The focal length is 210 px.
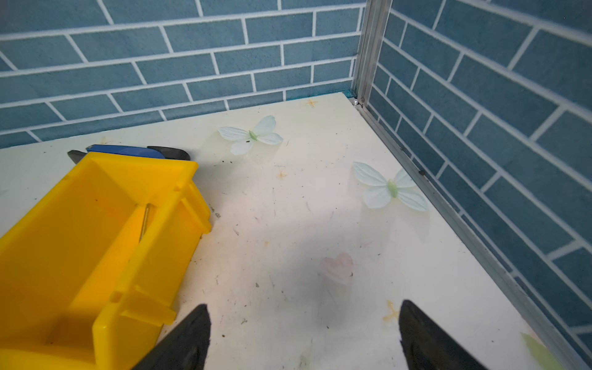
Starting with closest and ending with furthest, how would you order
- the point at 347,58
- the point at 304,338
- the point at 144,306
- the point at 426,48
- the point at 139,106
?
the point at 144,306, the point at 304,338, the point at 426,48, the point at 139,106, the point at 347,58

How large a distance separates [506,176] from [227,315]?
0.352 m

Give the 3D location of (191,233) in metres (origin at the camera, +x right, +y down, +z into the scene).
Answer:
(-0.121, 0.043, 0.231)

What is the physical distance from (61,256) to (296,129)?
33.5cm

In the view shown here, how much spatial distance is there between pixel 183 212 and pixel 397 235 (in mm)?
247

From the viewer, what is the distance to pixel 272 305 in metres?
0.212

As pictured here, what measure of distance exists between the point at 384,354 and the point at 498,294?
0.465 ft

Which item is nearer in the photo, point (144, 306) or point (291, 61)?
point (144, 306)

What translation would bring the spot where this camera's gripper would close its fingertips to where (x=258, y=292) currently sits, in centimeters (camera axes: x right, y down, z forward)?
(-4.3, 4.8, 12.5)

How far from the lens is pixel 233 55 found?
1.243ft

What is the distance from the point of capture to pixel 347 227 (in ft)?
0.875

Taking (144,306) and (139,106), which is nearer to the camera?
(144,306)

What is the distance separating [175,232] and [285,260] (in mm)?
116

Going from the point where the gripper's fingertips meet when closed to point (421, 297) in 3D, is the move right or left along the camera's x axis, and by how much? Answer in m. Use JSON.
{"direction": "right", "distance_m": 0.129}

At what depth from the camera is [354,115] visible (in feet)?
1.345

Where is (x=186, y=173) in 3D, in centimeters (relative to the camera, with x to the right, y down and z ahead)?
(-11.3, -1.7, 20.8)

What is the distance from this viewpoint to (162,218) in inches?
7.21

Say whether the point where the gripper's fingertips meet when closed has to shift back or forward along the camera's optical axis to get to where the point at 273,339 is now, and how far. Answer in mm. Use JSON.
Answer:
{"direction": "forward", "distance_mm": 101}

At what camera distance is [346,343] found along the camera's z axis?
0.636ft

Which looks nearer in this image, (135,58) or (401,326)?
(401,326)

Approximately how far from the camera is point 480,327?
0.202 metres

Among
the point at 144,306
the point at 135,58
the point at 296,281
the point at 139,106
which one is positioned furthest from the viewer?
the point at 139,106

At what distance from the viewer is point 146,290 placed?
16.5 centimetres

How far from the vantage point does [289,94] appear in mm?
464

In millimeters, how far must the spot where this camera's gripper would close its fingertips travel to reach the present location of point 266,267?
148

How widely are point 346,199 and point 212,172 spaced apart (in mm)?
204

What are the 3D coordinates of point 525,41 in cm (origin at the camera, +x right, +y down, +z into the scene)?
(22.8, -14.4, 21.1)
